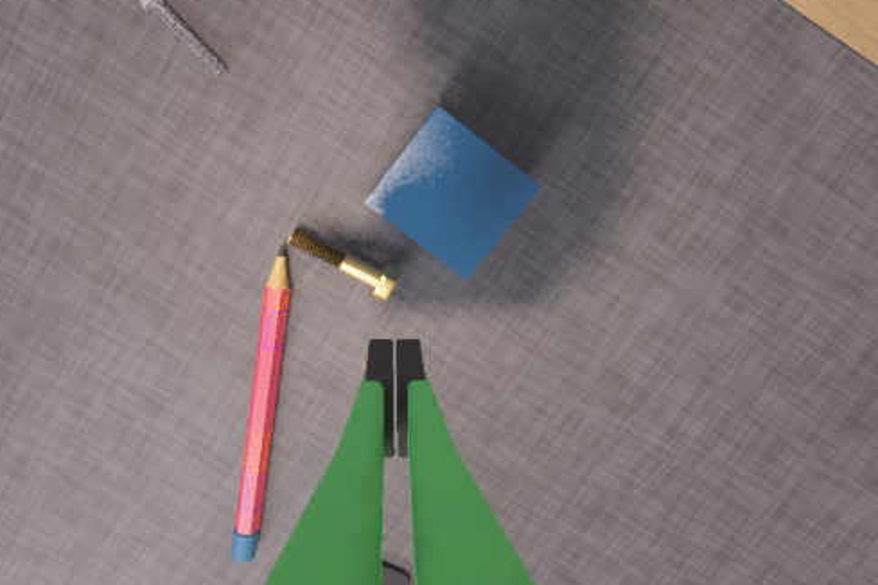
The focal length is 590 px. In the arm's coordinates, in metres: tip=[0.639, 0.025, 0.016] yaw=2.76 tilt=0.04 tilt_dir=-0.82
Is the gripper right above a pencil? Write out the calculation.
Pencil: at (261, 411)
Going straight down, the gripper lands at: (399, 302)
Gap right in the image ≈ -0.054 m
Gap up in the image ≈ -0.040 m
Image right, in the arm's axes = (cos(yaw), sin(yaw)) = (cos(2.76), sin(2.76)) = (-0.928, 0.372)
Image up, in the arm's axes = (-sin(yaw), cos(yaw)) = (-0.372, -0.928)
Move = gap right · image right + gap up · image up = -0.054 · (-0.928, 0.372) + (-0.040) · (-0.372, -0.928) = (0.065, 0.017) m
Goal = tip + move = (0.639, 0.025) + (0.065, 0.017) = (0.704, 0.042) m
Length of the move = √(0.065² + 0.017²) = 0.067 m
Lined up (within 0.02 m)? 0.067 ≥ 0.02, so no
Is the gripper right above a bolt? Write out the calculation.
Bolt: at (349, 264)
Going straight down, the gripper lands at: (399, 302)
Gap right in the image ≈ -0.018 m
Gap up in the image ≈ 0.019 m
Image right, in the arm's axes = (cos(yaw), sin(yaw)) = (cos(2.76), sin(2.76)) = (-0.928, 0.372)
Image up, in the arm's axes = (-sin(yaw), cos(yaw)) = (-0.372, -0.928)
Move = gap right · image right + gap up · image up = -0.018 · (-0.928, 0.372) + 0.019 · (-0.372, -0.928) = (0.010, -0.024) m
Goal = tip + move = (0.639, 0.025) + (0.010, -0.024) = (0.649, 0.001) m
Length of the move = √(0.010² + (-0.024)²) = 0.026 m
Lined up (within 0.02 m)? 0.026 ≥ 0.02, so no
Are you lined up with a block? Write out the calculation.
Block: at (451, 192)
Going straight down, the gripper lands at: (399, 302)
Gap right in the image ≈ 0.019 m
Gap up in the image ≈ 0.046 m
Image right, in the arm's axes = (cos(yaw), sin(yaw)) = (cos(2.76), sin(2.76)) = (-0.928, 0.372)
Image up, in the arm's axes = (-sin(yaw), cos(yaw)) = (-0.372, -0.928)
Move = gap right · image right + gap up · image up = 0.019 · (-0.928, 0.372) + 0.046 · (-0.372, -0.928) = (-0.035, -0.036) m
Goal = tip + move = (0.639, 0.025) + (-0.035, -0.036) = (0.604, -0.011) m
Length of the move = √((-0.035)² + (-0.036)²) = 0.050 m
Lined up (within 0.02 m)? 0.050 ≥ 0.02, so no
